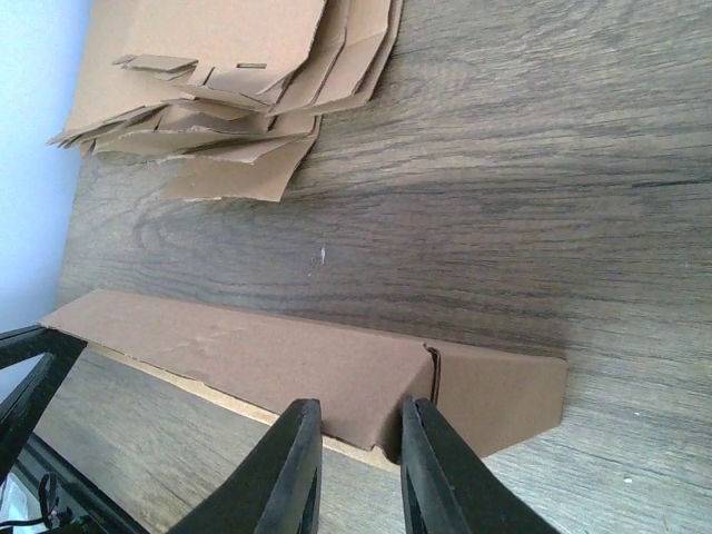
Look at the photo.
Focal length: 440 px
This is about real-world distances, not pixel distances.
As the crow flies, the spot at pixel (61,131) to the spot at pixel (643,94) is 74.8 cm.
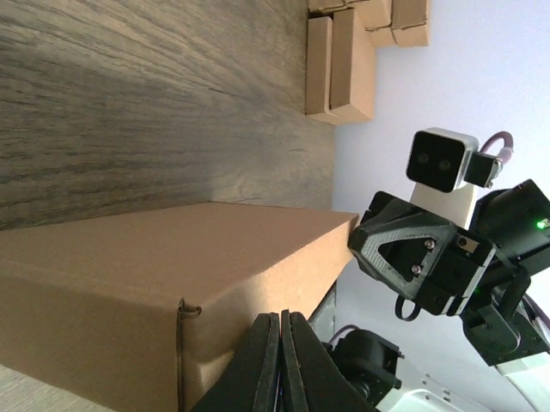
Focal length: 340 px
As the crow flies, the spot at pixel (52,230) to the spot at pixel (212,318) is 12.1 cm.
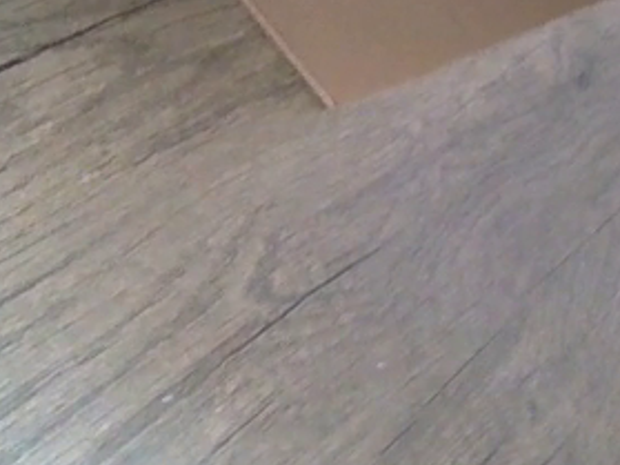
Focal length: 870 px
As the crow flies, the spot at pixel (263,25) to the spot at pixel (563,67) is 16.2 cm.
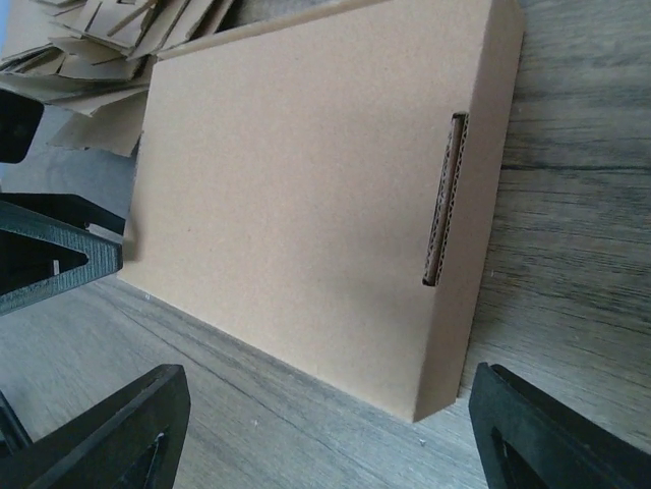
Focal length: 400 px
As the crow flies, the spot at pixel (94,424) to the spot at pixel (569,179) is 13.6 cm.
